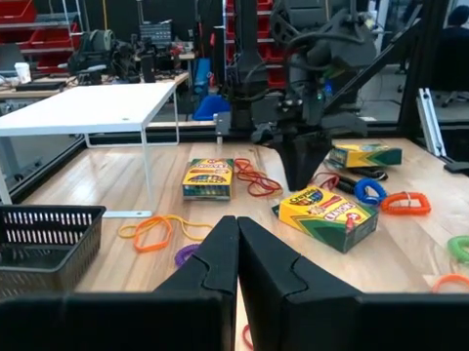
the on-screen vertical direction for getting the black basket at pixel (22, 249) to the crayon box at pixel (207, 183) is up
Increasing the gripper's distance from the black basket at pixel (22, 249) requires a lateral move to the right.
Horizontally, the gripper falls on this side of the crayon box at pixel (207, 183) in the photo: right
